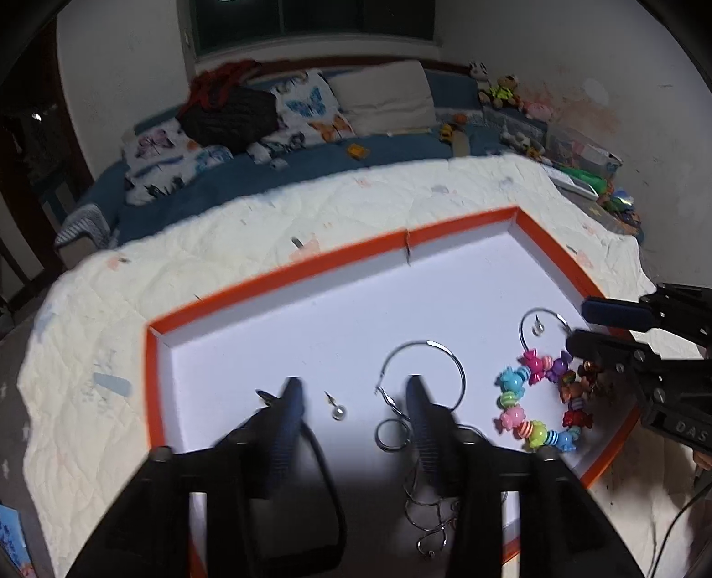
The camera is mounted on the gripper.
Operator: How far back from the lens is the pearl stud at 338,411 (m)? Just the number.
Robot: 0.126
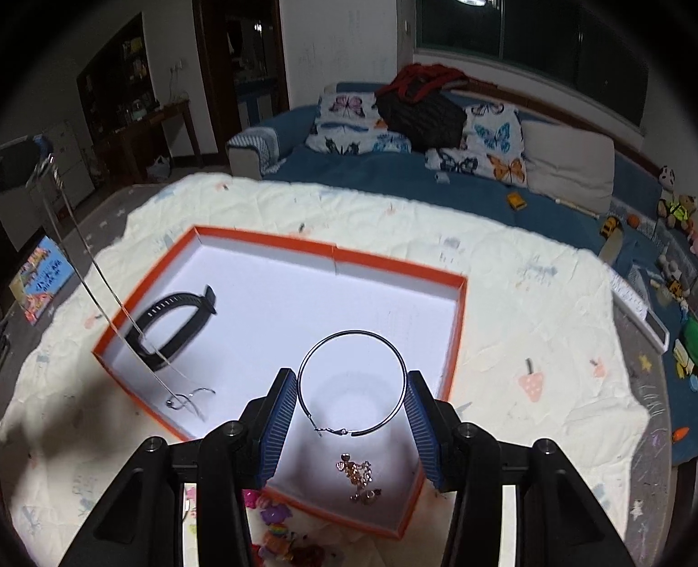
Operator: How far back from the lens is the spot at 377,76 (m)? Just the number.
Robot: 1.377
